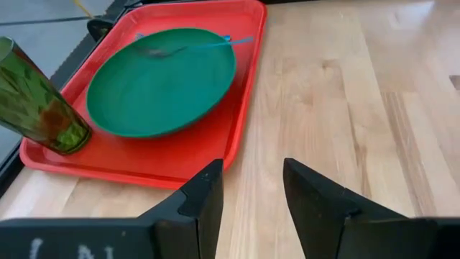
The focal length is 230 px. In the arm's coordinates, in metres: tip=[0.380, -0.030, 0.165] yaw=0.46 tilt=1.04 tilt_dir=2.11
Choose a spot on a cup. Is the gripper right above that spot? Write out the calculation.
Cup: at (37, 114)
Where the gripper would land: (265, 253)
Error right in the image ≈ -0.273 m
Error up in the image ≈ 0.149 m
Image right, in the arm's axes = (cos(yaw), sin(yaw)) = (cos(0.46), sin(0.46)) = (0.896, 0.444)
Image up, in the arm's axes = (-sin(yaw), cos(yaw)) = (-0.444, 0.896)
Move = error right × image right + error up × image up = -0.273 × (0.896, 0.444) + 0.149 × (-0.444, 0.896) = (-0.311, 0.012) m
New position = tip + move = (0.380, -0.030) + (-0.311, 0.012) = (0.069, -0.018) m
Distance to move = √((-0.311)² + 0.012²) = 0.311 m
Lined up (within 0.02 m)? 0.311 ≥ 0.02, so no
